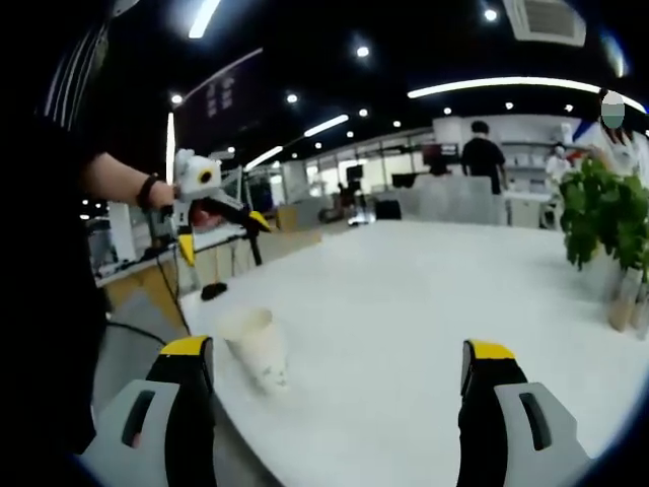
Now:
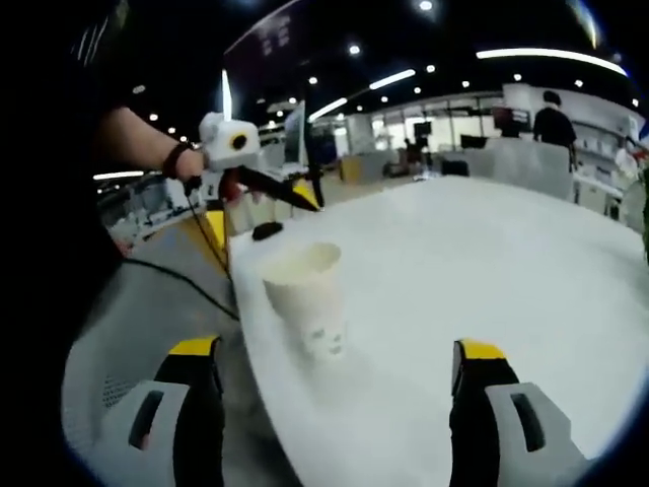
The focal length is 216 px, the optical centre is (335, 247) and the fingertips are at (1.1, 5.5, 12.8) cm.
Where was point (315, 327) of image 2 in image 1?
[265, 366]
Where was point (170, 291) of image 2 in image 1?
[142, 347]
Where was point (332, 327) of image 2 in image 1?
[277, 366]
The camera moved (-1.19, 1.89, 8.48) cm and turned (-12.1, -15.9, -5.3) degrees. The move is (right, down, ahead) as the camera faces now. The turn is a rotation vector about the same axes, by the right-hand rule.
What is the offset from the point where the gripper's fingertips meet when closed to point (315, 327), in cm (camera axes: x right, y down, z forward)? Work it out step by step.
In image 1: (265, 366)
Lens distortion: too large to triangulate
Estimated depth ≈ 16.9 cm
Right of the camera ≈ -1.6 cm
Down from the camera ≈ 6.6 cm
Offset = (right, down, depth) - fingertips = (-1.6, 6.6, 16.9) - (1.1, 5.5, 12.8) = (-2.7, 1.1, 4.1) cm
Is that point where the fingertips would close? no
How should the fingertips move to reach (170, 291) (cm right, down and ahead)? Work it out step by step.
In image 1: (142, 347)
Lens distortion: too large to triangulate
Estimated depth ≈ 22.0 cm
Right of the camera ≈ -21.8 cm
Down from the camera ≈ 5.9 cm
Offset = (right, down, depth) - fingertips = (-21.8, 5.9, 22.0) - (1.1, 5.5, 12.8) = (-22.9, 0.4, 9.2) cm
Is that point where the fingertips would close? no
